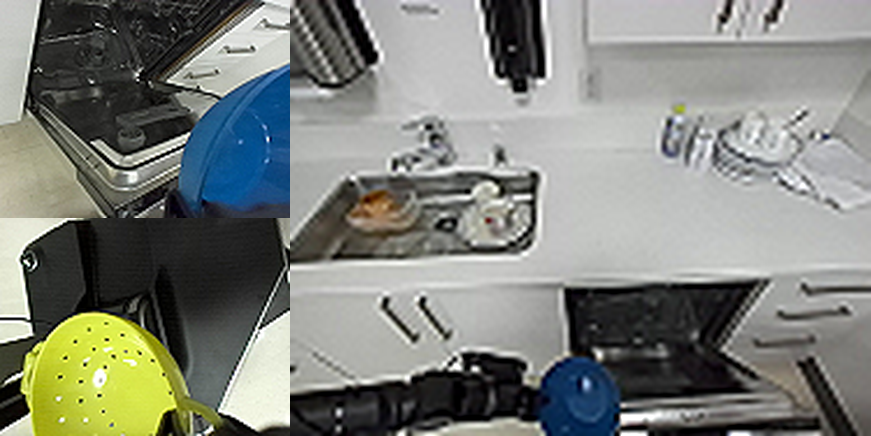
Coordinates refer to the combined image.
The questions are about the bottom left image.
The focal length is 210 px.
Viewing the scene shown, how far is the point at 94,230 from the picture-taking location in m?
0.570

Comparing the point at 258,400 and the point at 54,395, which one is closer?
the point at 54,395

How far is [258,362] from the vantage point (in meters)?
0.652

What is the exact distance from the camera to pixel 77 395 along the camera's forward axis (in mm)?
184

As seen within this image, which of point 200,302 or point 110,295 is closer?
point 200,302

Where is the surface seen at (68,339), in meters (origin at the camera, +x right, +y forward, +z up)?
(-0.060, 0.172, -0.010)

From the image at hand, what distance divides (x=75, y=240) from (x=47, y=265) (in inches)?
4.53

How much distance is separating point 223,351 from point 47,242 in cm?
53.4

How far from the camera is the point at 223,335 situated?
37.7cm

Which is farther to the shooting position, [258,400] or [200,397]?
[258,400]

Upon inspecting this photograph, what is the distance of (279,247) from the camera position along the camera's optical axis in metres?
0.328

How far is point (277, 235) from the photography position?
329 mm

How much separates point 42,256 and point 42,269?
0.038 m

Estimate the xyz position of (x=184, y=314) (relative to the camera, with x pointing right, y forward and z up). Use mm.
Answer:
(77, 403, 25)

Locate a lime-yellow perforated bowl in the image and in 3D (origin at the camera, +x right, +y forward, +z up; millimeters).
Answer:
(98, 381), at (-39, 184, -47)

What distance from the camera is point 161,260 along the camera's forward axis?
16.68 inches

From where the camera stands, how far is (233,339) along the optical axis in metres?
0.371

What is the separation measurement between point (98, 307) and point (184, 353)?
0.234m
